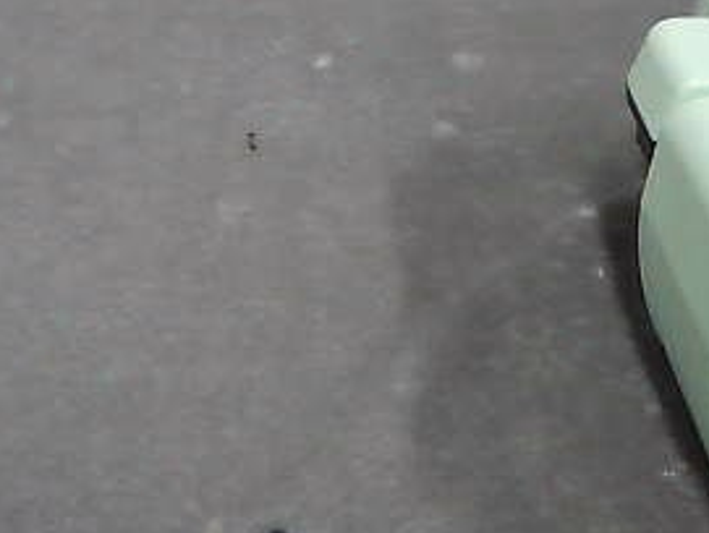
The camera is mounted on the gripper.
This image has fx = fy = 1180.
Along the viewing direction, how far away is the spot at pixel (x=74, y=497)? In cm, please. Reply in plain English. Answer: About 29.2 cm from the camera.
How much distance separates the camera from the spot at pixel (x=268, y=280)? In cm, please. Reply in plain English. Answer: Approximately 37.9 cm.
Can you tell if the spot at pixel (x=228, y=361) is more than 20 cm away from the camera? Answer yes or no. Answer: yes
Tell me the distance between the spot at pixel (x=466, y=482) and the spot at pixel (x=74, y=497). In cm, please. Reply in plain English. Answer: approx 9.9 cm
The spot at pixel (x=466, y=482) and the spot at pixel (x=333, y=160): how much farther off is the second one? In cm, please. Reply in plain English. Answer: Just about 14.7 cm.
